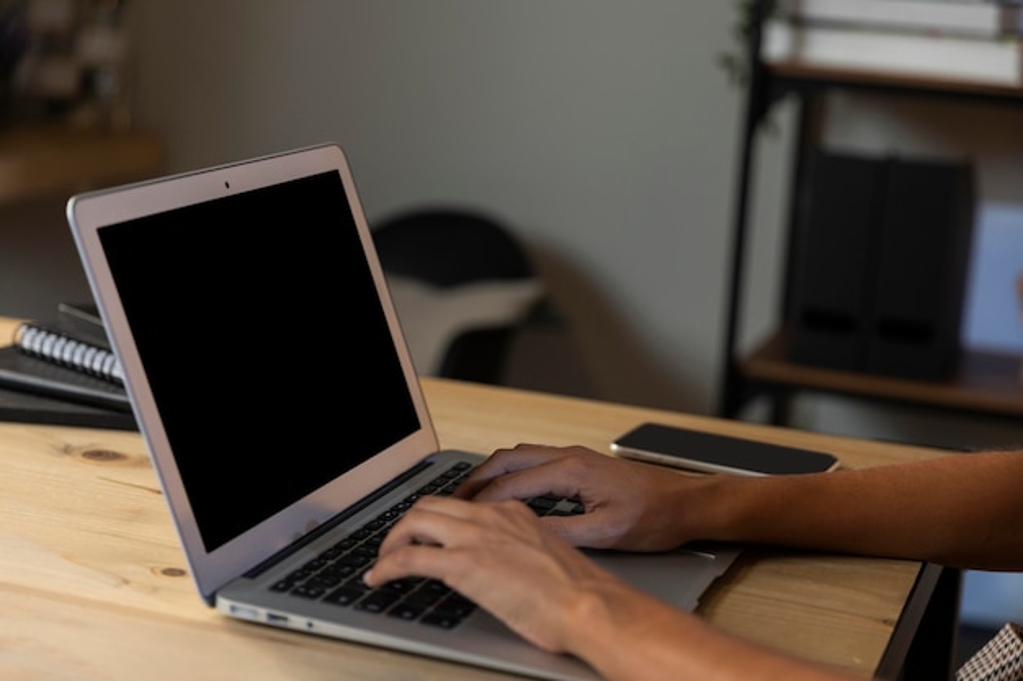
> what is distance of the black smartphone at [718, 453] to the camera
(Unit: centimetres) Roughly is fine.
roughly 158 centimetres
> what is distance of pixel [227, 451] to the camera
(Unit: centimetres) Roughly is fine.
roughly 131 centimetres
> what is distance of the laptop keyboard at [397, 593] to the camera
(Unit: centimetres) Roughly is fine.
roughly 127 centimetres
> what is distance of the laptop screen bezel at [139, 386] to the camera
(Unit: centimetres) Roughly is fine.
roughly 126 centimetres
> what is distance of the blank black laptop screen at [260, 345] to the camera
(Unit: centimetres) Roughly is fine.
roughly 137 centimetres
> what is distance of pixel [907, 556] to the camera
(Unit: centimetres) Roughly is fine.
roughly 143 centimetres
